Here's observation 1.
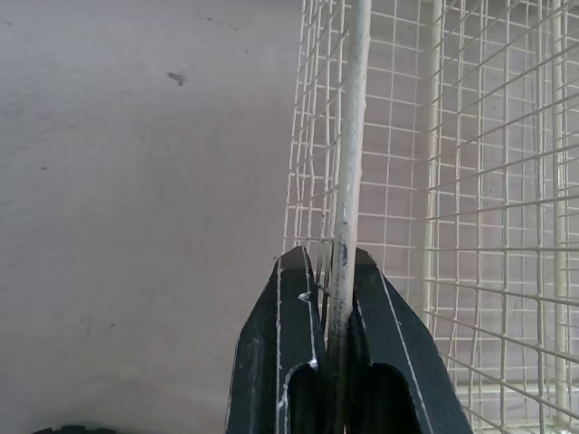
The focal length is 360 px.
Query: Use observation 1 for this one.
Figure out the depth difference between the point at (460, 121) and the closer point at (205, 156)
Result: 1.2 inches.
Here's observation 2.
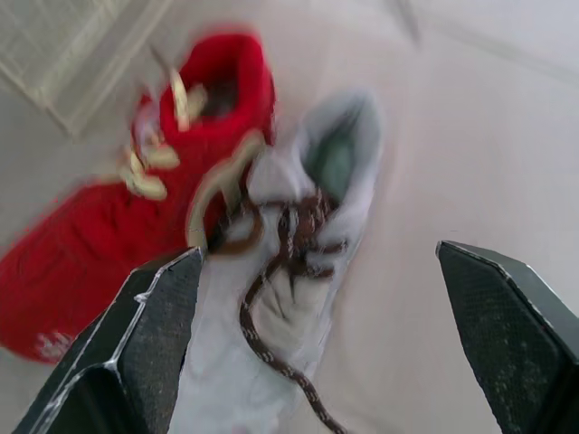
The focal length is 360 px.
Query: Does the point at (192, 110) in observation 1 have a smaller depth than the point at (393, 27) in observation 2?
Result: Yep.
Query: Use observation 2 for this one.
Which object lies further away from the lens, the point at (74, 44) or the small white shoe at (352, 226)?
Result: The point at (74, 44).
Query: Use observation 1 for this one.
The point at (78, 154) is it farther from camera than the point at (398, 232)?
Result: Nope.
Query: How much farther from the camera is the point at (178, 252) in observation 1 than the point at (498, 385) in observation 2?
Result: 3.4 inches.
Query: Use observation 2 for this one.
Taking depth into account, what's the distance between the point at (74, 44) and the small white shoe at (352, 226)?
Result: 7.9 inches.
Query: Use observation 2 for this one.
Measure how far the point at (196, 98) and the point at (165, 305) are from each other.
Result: 4.3 inches.
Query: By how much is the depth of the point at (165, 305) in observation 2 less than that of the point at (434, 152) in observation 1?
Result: 4.5 inches.
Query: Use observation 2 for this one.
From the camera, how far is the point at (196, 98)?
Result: 6.2 inches.
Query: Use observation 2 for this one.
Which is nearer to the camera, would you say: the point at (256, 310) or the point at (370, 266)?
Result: The point at (256, 310).
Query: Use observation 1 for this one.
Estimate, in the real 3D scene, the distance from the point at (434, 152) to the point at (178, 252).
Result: 5.6 inches.
